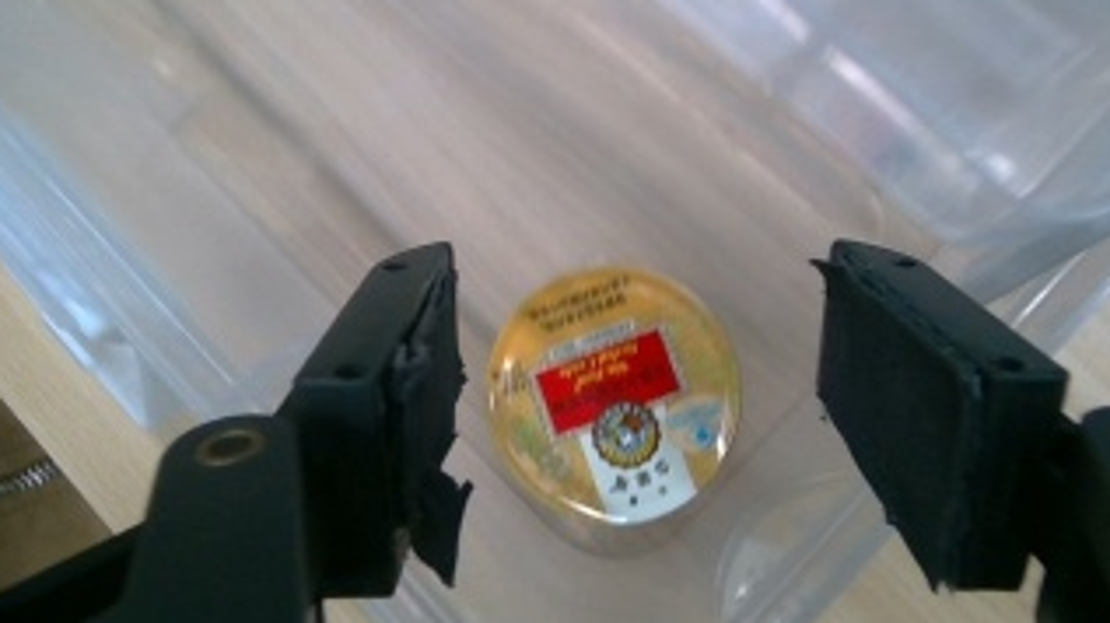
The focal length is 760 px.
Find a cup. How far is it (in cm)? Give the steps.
Position in the image: (618, 400)
Edges: (518, 308), (706, 496)
Apparent span = sqrt((706 - 518)^2 + (496 - 308)^2) = 266 px
Physical span ≈ 7.0 cm
Depth = focal length * physical span / apparent span = 760 * 7.0 / 266 = 20.0 cm
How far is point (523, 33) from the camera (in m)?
0.25
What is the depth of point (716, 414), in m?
0.20
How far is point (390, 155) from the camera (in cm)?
24.8
